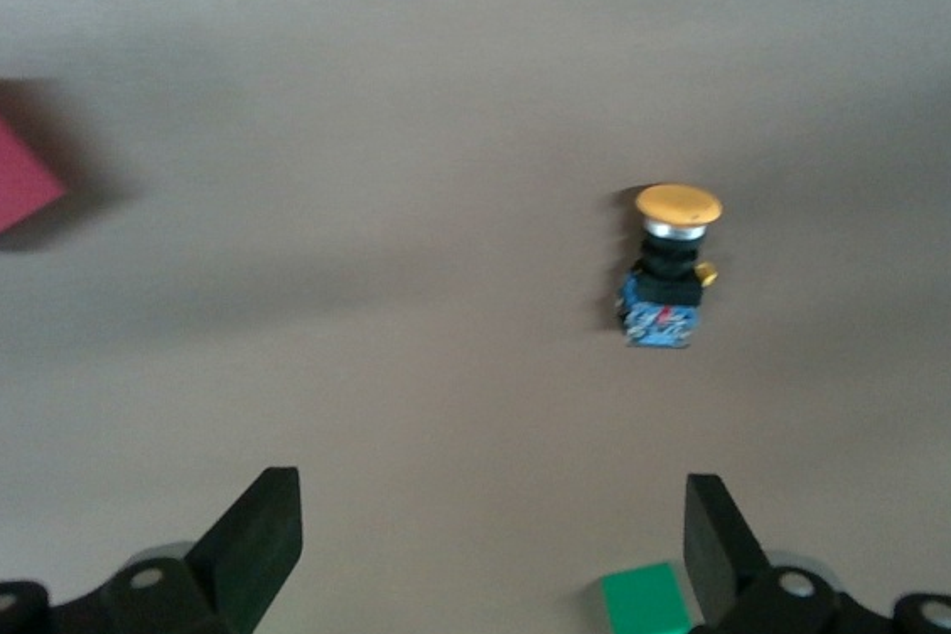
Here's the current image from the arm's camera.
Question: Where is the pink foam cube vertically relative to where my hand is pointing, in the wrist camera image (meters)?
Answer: up: 0.086 meters

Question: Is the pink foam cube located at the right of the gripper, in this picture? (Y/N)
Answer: N

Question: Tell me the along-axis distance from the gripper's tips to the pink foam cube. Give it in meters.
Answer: about 0.117 meters

